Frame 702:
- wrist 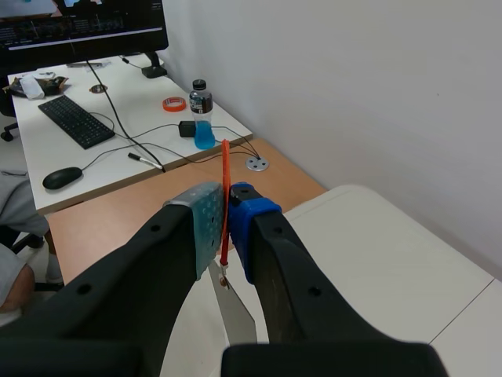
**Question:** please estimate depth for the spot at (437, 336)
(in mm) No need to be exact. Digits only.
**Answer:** 388

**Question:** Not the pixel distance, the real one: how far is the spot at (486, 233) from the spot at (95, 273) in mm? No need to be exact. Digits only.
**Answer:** 698

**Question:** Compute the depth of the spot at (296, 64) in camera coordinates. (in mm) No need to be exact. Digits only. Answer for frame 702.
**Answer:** 811

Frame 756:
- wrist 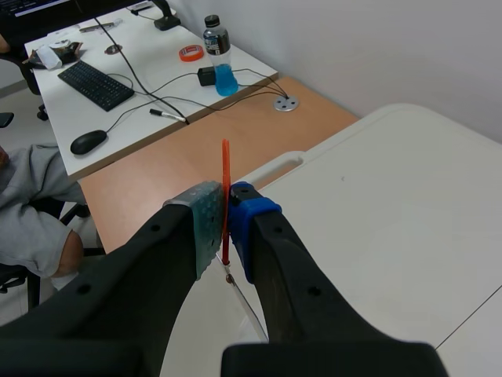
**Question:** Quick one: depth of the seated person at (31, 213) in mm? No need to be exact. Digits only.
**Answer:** 969

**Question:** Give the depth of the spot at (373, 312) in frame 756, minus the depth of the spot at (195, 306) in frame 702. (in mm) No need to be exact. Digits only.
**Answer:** -103

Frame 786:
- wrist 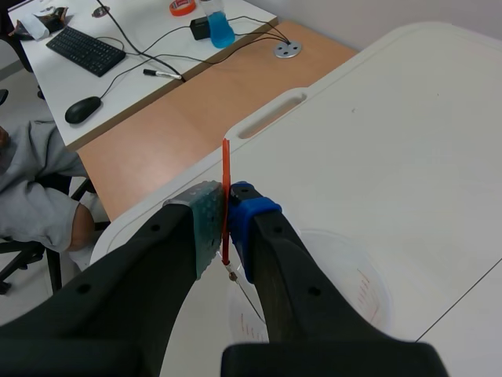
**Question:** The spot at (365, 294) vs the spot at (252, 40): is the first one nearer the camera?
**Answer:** Yes

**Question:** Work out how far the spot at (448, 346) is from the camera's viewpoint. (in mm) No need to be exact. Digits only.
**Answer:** 223

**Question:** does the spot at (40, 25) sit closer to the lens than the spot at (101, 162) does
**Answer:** No

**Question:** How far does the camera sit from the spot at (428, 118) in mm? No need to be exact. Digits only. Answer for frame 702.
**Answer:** 579

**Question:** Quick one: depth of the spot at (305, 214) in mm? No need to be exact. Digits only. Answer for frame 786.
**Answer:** 303

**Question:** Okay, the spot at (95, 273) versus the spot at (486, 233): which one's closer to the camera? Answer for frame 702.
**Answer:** spot at (95, 273)

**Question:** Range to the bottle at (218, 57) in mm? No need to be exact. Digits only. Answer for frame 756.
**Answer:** 871

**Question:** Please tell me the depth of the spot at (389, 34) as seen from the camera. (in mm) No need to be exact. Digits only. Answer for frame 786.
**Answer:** 422

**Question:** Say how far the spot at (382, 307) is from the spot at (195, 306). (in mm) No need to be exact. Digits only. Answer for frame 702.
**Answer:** 253

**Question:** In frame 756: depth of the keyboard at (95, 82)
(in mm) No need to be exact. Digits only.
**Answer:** 1078

